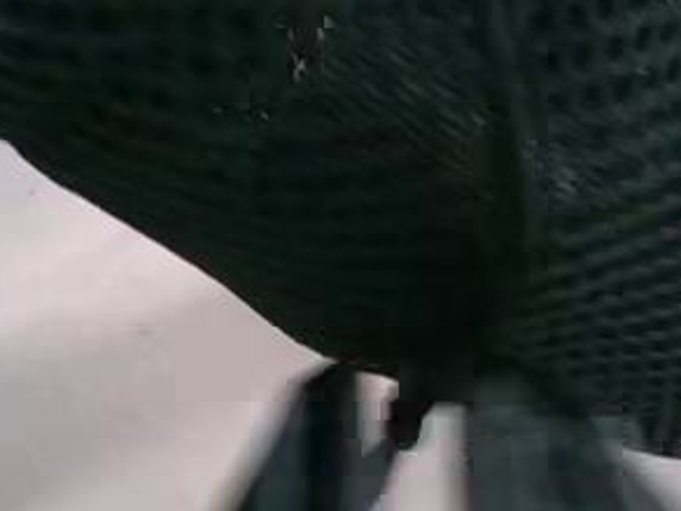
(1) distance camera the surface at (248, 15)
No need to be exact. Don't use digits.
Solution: Eight centimetres.
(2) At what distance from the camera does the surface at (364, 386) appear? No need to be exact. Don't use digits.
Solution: Nine centimetres.
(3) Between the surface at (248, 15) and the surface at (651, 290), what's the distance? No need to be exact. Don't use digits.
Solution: Five centimetres.
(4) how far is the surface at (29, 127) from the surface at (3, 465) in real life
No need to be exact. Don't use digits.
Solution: Fifteen centimetres.
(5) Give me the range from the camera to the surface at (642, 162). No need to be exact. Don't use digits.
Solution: Nine centimetres.
